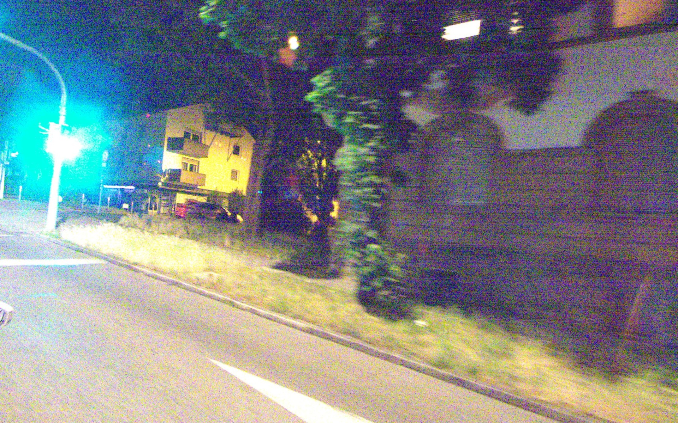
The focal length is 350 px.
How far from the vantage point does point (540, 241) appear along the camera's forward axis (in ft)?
21.6

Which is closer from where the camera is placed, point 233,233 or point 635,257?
point 635,257

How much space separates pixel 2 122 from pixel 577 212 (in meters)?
31.0

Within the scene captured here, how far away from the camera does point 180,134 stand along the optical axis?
32.0m

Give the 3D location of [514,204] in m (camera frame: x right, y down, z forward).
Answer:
(3.43, -0.31, 6.86)

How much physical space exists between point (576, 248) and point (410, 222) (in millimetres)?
3166

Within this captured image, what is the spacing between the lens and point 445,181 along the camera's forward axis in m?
7.74

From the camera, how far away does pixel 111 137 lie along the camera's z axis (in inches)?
1401

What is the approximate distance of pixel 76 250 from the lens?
814 centimetres

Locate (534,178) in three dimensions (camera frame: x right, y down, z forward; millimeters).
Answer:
(3730, -794, 6707)

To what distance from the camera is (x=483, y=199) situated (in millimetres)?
7318

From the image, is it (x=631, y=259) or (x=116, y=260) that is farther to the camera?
(x=116, y=260)

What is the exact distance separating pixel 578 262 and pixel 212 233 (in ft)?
39.0

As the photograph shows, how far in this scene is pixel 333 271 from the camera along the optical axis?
347 inches

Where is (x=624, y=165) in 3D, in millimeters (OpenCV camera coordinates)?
(5014, -952, 6146)

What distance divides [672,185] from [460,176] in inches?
136

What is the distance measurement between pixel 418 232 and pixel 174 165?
29.6 meters

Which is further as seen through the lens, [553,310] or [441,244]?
[441,244]

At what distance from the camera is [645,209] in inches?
235

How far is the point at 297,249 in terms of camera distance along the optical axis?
1214 centimetres

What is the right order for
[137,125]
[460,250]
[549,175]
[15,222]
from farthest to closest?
[137,125] > [15,222] > [460,250] > [549,175]

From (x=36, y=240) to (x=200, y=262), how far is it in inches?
201

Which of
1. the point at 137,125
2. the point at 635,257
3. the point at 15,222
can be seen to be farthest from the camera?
the point at 137,125
